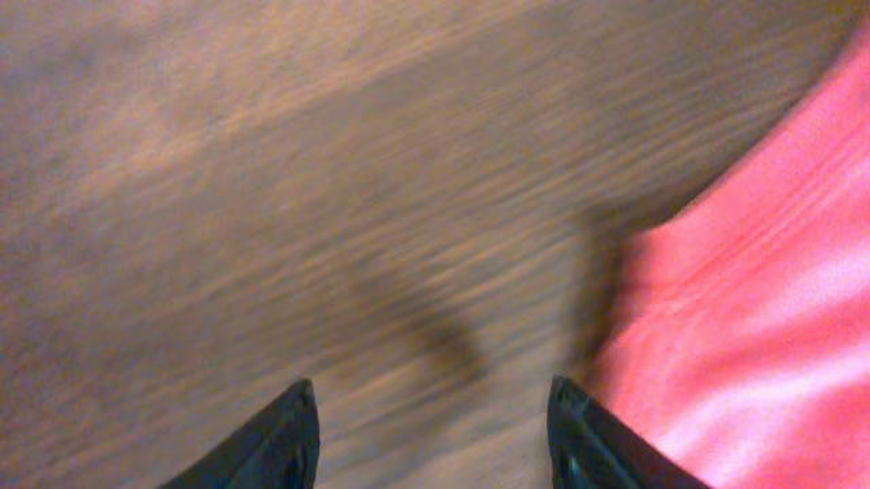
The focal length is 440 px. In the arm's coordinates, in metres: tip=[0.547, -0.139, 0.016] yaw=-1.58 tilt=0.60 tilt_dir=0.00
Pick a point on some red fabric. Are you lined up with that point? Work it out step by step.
Red fabric: pixel (736, 360)
Going straight down, the gripper lands at: (431, 386)
Error right in the image ≈ 0.081 m
Error up in the image ≈ 0.007 m
Image right, in the arm's axes = (cos(yaw), sin(yaw)) = (cos(-1.58), sin(-1.58)) = (-0.009, -1.000)
Image up, in the arm's axes = (-sin(yaw), cos(yaw)) = (1.000, -0.009)
Move = error right × image right + error up × image up = 0.081 × (-0.009, -1.000) + 0.007 × (1.000, -0.009) = (0.006, -0.081) m
Goal = tip + move = (0.547, -0.139) + (0.006, -0.081) = (0.553, -0.220) m
Length of the move = √(0.006² + (-0.081)²) = 0.081 m
Lined up (within 0.02 m)? 0.081 ≥ 0.02, so no
